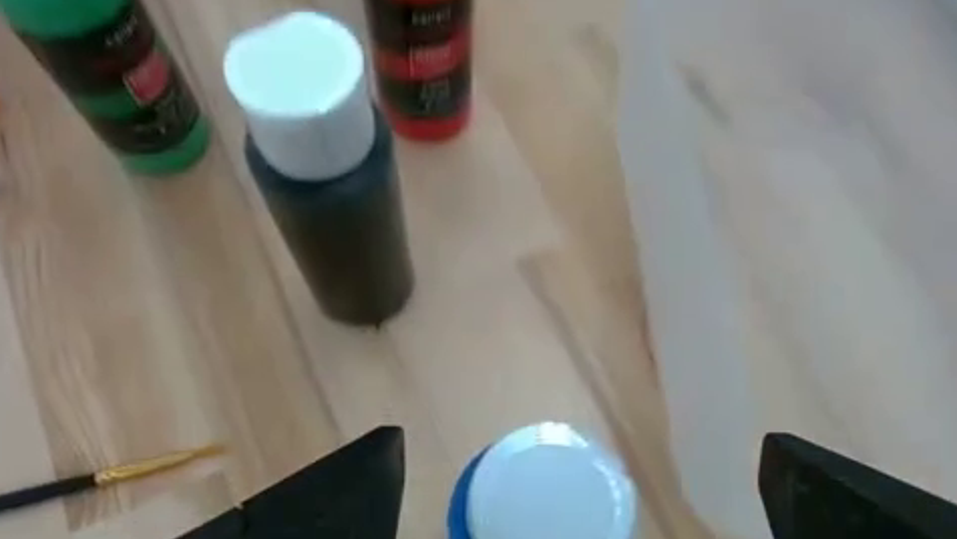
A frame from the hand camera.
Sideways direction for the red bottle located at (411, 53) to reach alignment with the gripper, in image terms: right.
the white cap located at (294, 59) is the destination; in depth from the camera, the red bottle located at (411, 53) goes closer
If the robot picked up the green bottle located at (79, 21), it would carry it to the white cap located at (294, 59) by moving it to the right in the frame.
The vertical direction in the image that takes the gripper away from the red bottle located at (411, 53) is down.
